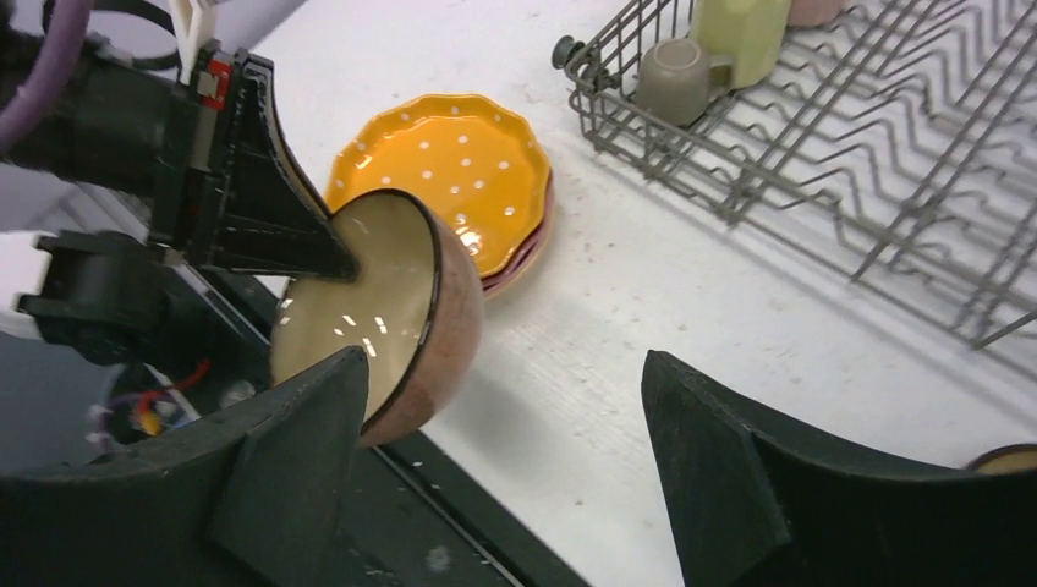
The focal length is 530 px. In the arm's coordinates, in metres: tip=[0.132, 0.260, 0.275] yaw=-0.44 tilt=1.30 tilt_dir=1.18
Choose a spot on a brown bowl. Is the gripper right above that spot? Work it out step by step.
Brown bowl: pixel (405, 314)
Where the gripper would land: (575, 464)
Error right in the image ≈ -0.082 m
Error up in the image ≈ 0.066 m
Image right, in the arm's axes = (cos(yaw), sin(yaw)) = (cos(-0.44), sin(-0.44)) = (0.905, -0.426)
Image up, in the arm's axes = (-sin(yaw), cos(yaw)) = (0.426, 0.905)
Move = error right × image right + error up × image up = -0.082 × (0.905, -0.426) + 0.066 × (0.426, 0.905) = (-0.046, 0.095) m
New position = tip + move = (0.132, 0.260) + (-0.046, 0.095) = (0.086, 0.355) m
Distance to move = √((-0.046)² + 0.095²) = 0.106 m
Lined up (within 0.02 m)? 0.106 ≥ 0.02, so no
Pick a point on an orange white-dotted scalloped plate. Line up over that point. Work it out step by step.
Orange white-dotted scalloped plate: pixel (448, 149)
Where the gripper would land: (575, 464)
Error right in the image ≈ -0.097 m
Error up in the image ≈ 0.264 m
Image right, in the arm's axes = (cos(yaw), sin(yaw)) = (cos(-0.44), sin(-0.44)) = (0.905, -0.426)
Image up, in the arm's axes = (-sin(yaw), cos(yaw)) = (0.426, 0.905)
Move = error right × image right + error up × image up = -0.097 × (0.905, -0.426) + 0.264 × (0.426, 0.905) = (0.025, 0.280) m
New position = tip + move = (0.132, 0.260) + (0.025, 0.280) = (0.157, 0.540) m
Distance to move = √(0.025² + 0.280²) = 0.281 m
Already lined up (within 0.02 m)? 0.281 ≥ 0.02, so no
